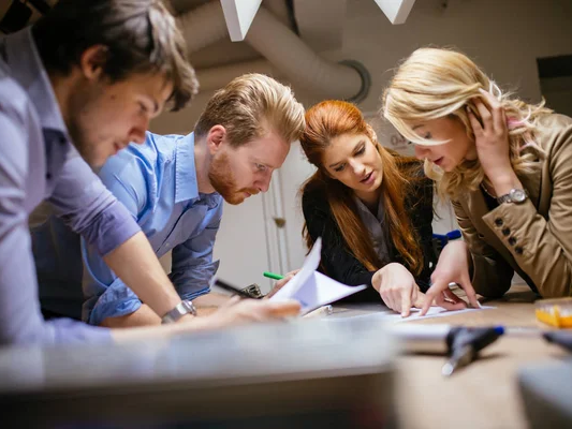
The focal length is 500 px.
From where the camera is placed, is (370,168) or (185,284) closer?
(185,284)

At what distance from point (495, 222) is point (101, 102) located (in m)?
0.74

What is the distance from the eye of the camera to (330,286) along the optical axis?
2.53 ft

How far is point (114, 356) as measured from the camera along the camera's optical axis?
393mm

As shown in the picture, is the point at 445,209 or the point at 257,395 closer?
the point at 257,395

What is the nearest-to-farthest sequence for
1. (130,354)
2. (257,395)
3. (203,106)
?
(257,395) → (130,354) → (203,106)

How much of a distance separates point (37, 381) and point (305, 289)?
432 millimetres

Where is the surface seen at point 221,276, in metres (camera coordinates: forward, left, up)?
(0.91, 0.12, -0.11)

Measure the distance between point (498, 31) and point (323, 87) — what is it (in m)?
0.49

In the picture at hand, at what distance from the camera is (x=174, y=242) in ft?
3.23

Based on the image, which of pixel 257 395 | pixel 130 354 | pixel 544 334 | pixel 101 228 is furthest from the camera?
pixel 101 228

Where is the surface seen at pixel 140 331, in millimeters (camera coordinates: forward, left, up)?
(543, 160, -128)

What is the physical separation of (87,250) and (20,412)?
0.49 metres

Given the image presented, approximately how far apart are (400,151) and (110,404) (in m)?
0.98

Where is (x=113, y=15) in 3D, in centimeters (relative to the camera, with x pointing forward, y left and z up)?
(55, 19, 22)

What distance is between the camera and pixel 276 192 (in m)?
1.04

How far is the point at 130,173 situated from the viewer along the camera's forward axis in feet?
2.78

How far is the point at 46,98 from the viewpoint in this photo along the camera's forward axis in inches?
20.9

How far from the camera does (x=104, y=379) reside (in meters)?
0.34

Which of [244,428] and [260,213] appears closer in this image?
[244,428]

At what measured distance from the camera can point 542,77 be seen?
157 centimetres

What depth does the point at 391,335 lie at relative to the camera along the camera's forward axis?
418 millimetres

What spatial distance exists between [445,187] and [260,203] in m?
0.41
